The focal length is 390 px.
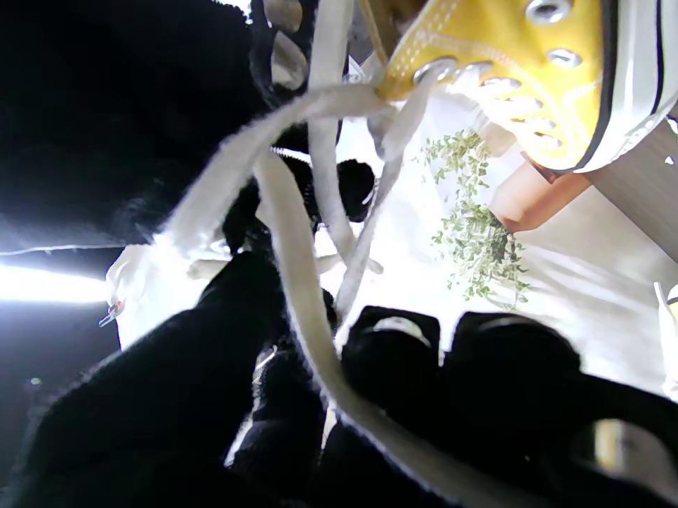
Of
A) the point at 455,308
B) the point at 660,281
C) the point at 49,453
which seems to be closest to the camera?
the point at 49,453

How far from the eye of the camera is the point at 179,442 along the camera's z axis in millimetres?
55

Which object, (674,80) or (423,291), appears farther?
(423,291)

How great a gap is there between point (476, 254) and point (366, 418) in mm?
495

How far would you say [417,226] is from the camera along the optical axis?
1.945ft

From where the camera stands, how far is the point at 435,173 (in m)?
0.585

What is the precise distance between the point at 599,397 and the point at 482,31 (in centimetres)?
7.7

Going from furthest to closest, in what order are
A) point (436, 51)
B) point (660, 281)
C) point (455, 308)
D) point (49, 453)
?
point (455, 308) > point (660, 281) > point (436, 51) > point (49, 453)

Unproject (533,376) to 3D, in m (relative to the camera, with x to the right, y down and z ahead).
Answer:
(0.032, 0.020, 0.060)

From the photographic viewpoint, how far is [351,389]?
0.072 meters

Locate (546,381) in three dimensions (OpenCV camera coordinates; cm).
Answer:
(3.4, 2.1, 6.0)

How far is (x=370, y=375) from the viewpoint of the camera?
0.235 feet

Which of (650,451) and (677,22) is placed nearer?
(650,451)

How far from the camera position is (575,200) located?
0.451m

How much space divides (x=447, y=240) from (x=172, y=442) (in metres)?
0.538

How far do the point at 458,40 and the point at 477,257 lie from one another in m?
0.473

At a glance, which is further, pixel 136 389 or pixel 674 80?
pixel 674 80

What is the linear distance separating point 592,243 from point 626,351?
4.98 inches

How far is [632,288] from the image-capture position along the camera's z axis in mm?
396

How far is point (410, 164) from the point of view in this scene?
2.031 ft

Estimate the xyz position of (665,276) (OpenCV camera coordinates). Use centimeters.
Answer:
(34.2, 2.4, 37.6)

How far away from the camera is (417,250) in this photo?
587 millimetres

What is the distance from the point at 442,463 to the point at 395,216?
1.885 feet
